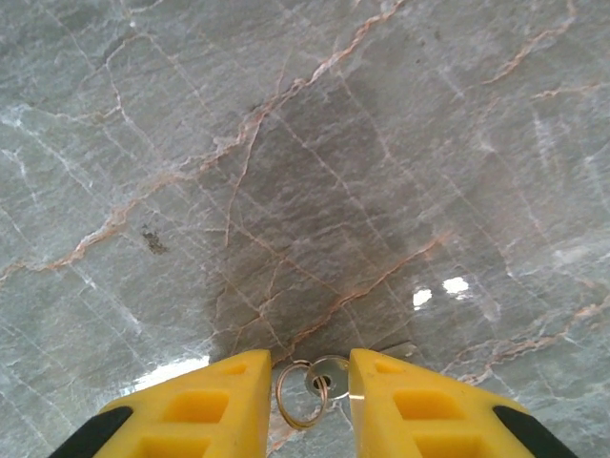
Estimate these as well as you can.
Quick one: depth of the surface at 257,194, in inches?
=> 3.5 in
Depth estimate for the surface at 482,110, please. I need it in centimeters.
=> 8.3 cm
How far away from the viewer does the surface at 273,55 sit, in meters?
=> 0.080 m
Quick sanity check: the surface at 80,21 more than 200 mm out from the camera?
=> no
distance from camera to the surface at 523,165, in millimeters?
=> 86 mm
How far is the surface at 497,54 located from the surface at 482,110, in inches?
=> 0.5 in
